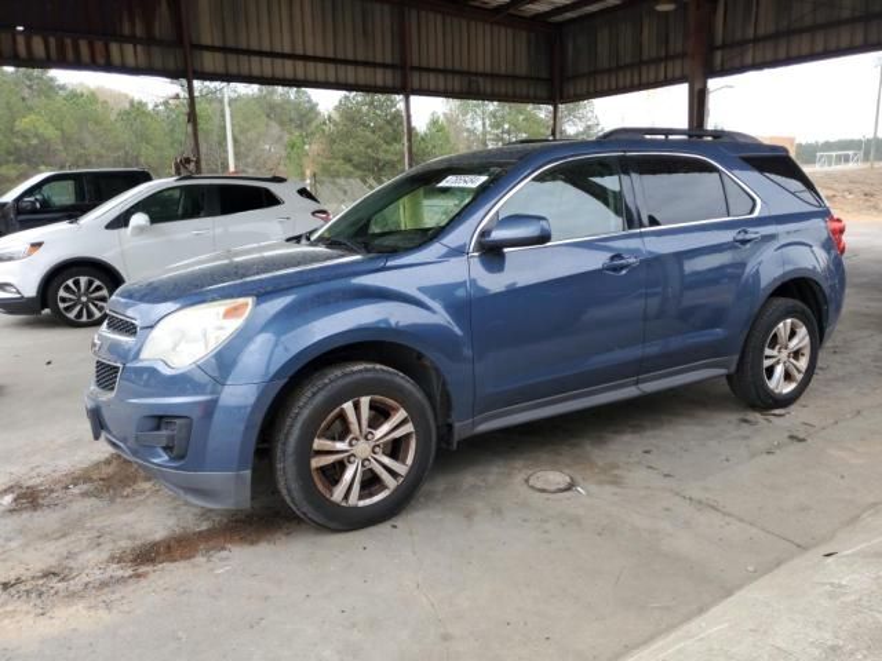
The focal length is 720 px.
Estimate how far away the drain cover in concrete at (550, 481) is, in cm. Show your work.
Opposite edges: (524, 481), (576, 483)
Physical span ≈ 27.0 cm
Span in pixels = √((576 − 524)² + (483 − 481)²) = 52 px
Depth = focal length × physical span / span in pixels = 720 × 27.0 / 52 = 373.8 cm
